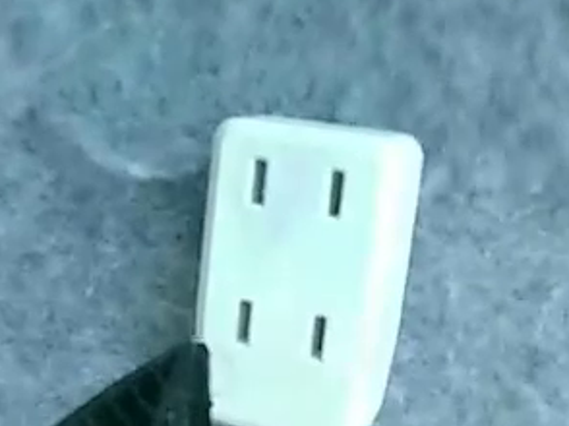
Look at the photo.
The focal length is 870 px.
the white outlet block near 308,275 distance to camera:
13.2 cm.
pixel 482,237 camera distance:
14.6 cm.
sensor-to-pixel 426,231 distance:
14.6 cm.
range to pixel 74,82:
14.3 cm.
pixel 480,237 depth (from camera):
14.6 cm.
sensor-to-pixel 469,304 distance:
14.8 cm.
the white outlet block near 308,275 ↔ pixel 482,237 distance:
3.3 cm.
